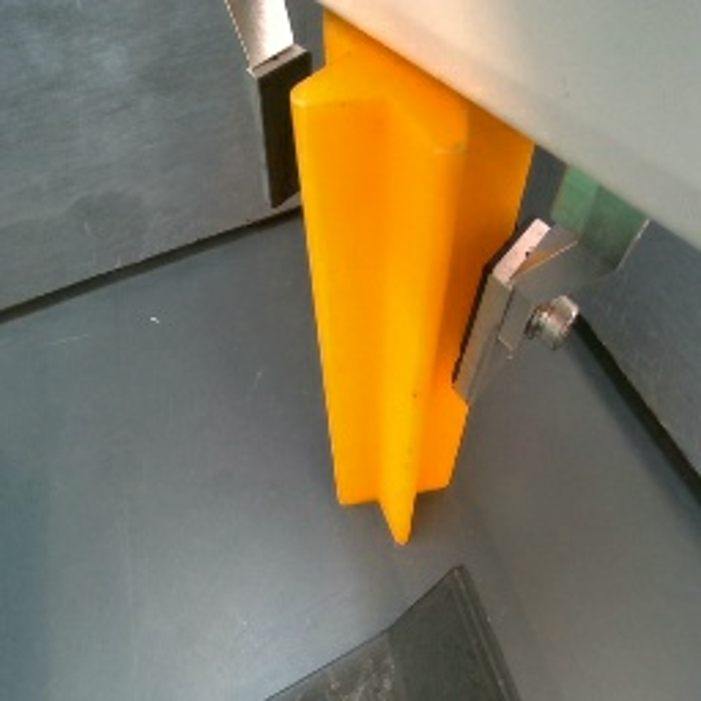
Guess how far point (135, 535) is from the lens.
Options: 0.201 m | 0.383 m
0.201 m
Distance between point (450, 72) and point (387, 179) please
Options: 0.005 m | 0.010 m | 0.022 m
0.022 m
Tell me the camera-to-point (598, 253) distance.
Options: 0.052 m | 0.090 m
0.090 m
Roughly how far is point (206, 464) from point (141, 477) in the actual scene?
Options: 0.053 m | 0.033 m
0.033 m
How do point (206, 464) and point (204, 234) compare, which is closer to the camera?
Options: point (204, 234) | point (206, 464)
point (206, 464)
